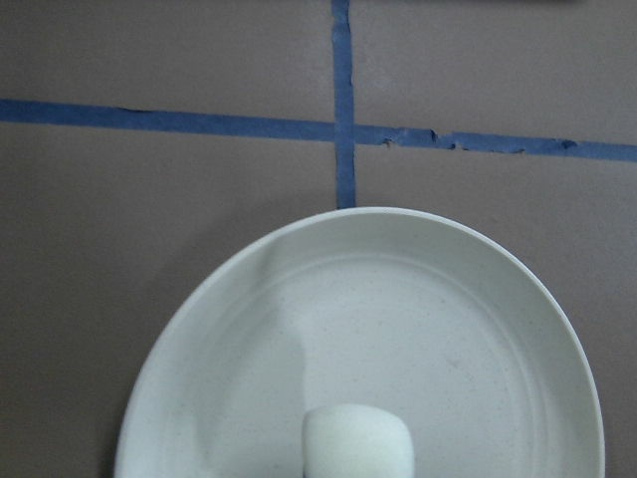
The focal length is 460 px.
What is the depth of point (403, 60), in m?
0.243
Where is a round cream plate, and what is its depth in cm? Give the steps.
Pixel: (392, 309)
Edges: (156, 343), (578, 343)
Apparent size = 578 - 156 = 422 px
Real size ~ 18.6 cm
Distance = focal length * real size / apparent size = 460 * 18.6 / 422 = 20.3 cm
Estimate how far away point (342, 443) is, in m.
0.140
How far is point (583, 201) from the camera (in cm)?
25.8
